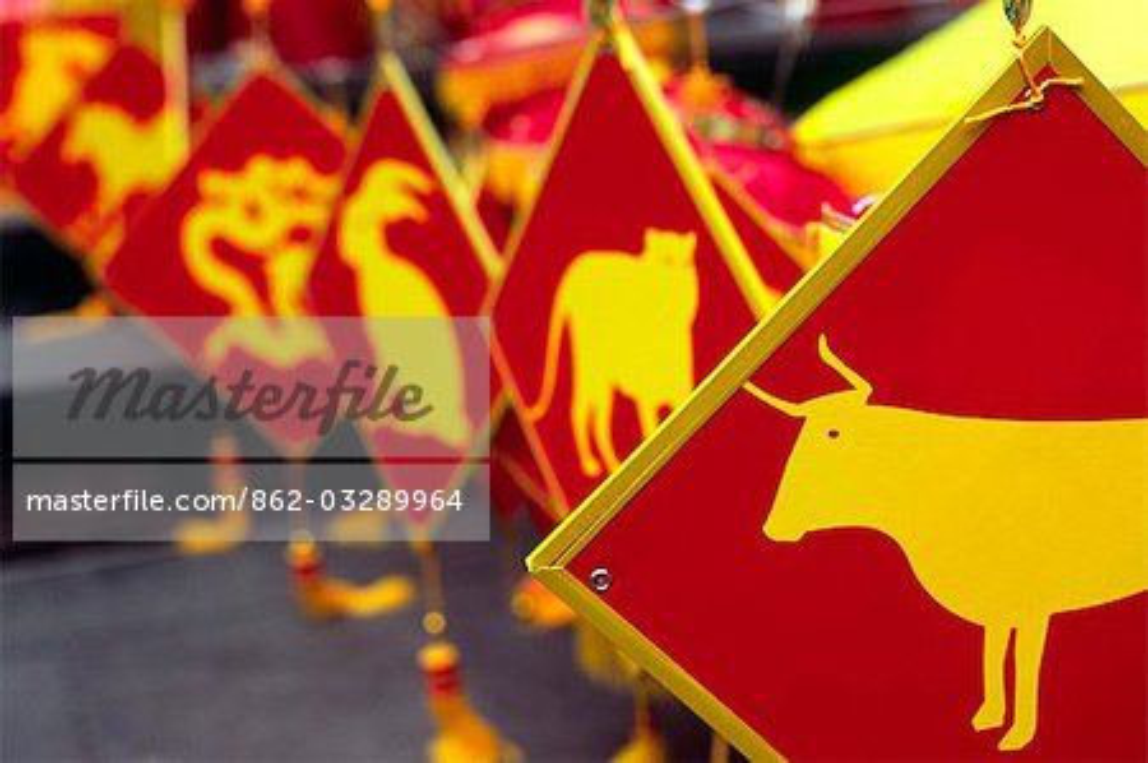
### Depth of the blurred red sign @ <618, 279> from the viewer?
~73.9 inches

